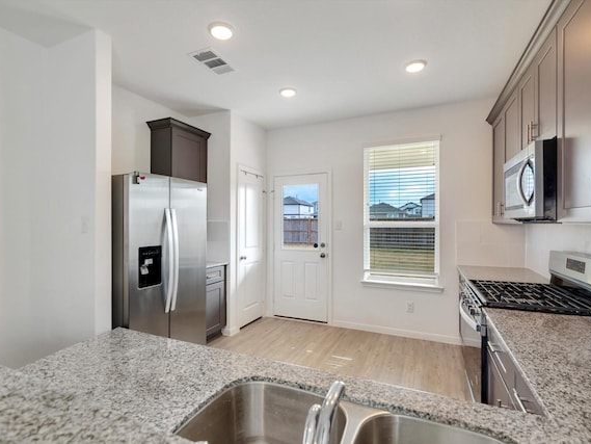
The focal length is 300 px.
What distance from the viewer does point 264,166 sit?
4.39 m

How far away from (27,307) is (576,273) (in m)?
3.86

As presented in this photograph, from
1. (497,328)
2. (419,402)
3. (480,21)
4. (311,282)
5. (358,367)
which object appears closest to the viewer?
(419,402)

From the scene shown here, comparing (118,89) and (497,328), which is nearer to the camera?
(497,328)

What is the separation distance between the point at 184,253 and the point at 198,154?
1441mm

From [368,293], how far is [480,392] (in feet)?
6.24

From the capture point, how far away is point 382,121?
3801 mm

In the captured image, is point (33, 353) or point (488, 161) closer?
point (33, 353)

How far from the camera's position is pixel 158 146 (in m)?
3.35

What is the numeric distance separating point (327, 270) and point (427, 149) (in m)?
1.94

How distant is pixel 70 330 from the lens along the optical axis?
216 cm

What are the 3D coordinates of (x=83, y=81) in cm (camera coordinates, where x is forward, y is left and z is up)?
(211, 150, 99)

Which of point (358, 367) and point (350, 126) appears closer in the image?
point (358, 367)

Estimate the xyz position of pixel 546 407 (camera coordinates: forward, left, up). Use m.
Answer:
(0.86, -0.70, -0.52)

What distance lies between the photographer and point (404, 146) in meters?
3.73

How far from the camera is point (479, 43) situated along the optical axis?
2.31 m

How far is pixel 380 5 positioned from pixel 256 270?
127 inches

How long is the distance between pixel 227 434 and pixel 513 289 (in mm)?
2142

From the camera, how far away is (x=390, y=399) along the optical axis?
0.91 metres

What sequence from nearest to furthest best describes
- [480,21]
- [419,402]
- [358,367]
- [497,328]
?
1. [419,402]
2. [497,328]
3. [480,21]
4. [358,367]

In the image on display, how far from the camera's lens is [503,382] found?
142cm

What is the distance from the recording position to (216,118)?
3.76 meters

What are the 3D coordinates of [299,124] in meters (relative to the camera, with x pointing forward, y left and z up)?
(4.18, -0.05, 1.35)
